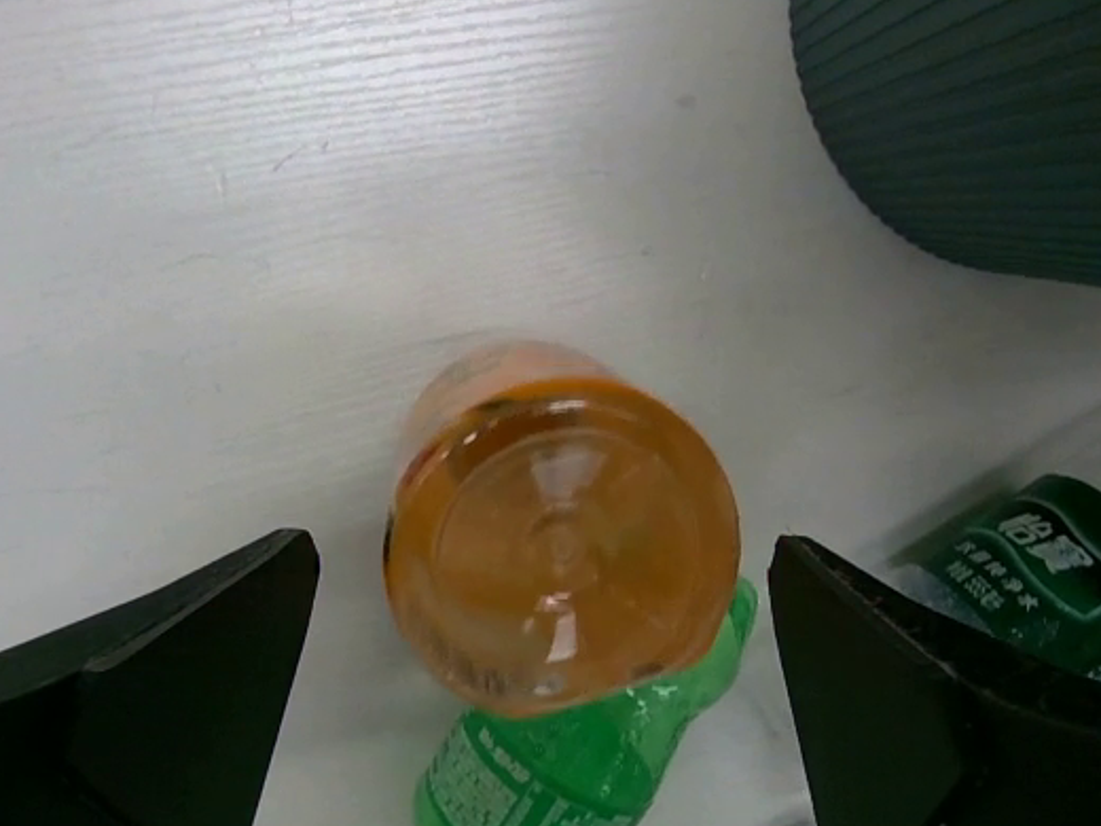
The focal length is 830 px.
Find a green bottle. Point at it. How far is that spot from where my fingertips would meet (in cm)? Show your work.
Where the fingertips would meet: at (538, 553), depth ≈ 14.9 cm
Green bottle: at (530, 805), depth ≈ 21.5 cm
Ahead = object depth − fingertip depth = 21.5 − 14.9 = 6.6 cm
Right of the fingertips ≈ -0.5 cm
Down from the fingertips ≈ 7.3 cm
Straight-line distance = √(ahead² + right² + down²) = √(6.6² + (-0.5)² + 7.3²) = 9.9 cm
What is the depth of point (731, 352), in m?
0.256
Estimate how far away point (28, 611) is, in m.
0.239
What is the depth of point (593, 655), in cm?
14.5
